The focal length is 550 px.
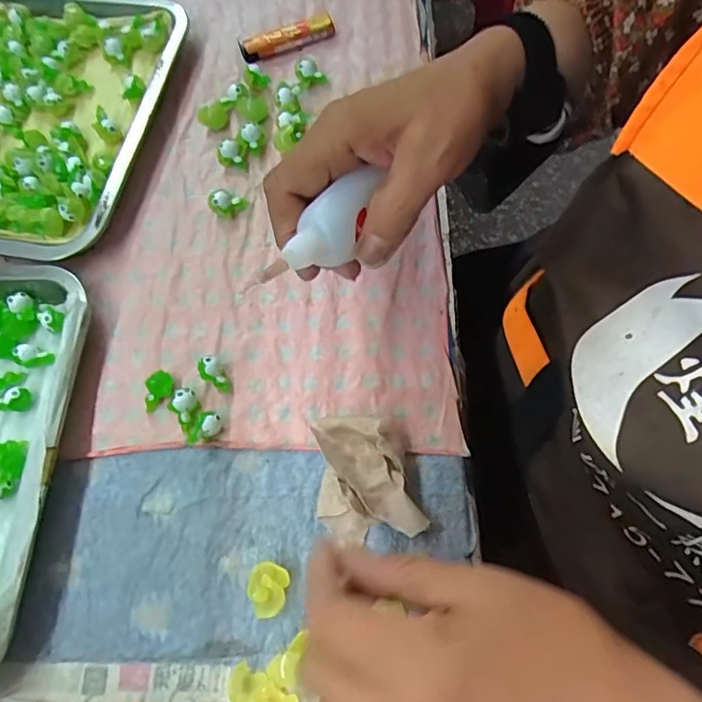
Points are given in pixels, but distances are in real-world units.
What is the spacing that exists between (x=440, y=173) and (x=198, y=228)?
0.209 meters

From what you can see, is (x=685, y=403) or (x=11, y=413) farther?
(x=11, y=413)

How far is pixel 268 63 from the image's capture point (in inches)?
17.81

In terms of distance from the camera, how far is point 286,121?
1.366 ft

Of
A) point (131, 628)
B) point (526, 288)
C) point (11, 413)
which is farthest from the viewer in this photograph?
point (526, 288)

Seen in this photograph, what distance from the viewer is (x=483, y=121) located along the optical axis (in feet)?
0.900

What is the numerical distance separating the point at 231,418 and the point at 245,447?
2.2cm

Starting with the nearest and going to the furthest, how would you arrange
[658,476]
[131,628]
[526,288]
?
[658,476]
[131,628]
[526,288]

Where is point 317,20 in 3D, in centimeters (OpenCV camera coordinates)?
(-2.7, -26.9, 44.9)

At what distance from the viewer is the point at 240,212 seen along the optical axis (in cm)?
40.4

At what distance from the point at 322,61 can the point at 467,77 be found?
0.216 metres

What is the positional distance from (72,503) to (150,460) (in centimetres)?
5.2

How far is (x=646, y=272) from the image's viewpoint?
264 millimetres

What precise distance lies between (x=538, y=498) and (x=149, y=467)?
25.4cm

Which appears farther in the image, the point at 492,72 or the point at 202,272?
the point at 202,272

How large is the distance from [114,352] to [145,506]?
4.20 inches

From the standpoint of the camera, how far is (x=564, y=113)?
32.0cm

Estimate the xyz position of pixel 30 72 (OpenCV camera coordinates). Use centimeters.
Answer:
(-25.7, -22.3, 44.2)

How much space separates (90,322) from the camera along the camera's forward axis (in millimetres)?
371

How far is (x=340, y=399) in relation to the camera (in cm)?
35.0

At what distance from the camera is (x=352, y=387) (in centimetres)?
35.3

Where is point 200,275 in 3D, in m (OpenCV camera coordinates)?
(-0.108, -0.054, 0.394)

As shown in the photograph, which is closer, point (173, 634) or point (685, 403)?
point (685, 403)
